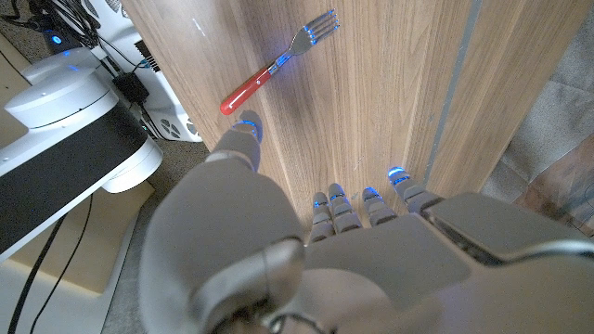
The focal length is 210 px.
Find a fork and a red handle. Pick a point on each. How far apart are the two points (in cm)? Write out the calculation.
Fork: pixel (316, 31), depth ≈ 27.8 cm
Red handle: pixel (251, 86), depth ≈ 29.0 cm
Gap in the image plane ≈ 11.2 cm
Depth gap = 29.0 - 27.8 = 1.2 cm
Straight-line distance = √(gap in the image plane² + depth gap²) = √(11.2² + 1.2²) = 11.3 cm
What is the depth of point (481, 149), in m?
0.565
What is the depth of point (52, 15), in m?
0.623
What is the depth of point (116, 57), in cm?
71.2
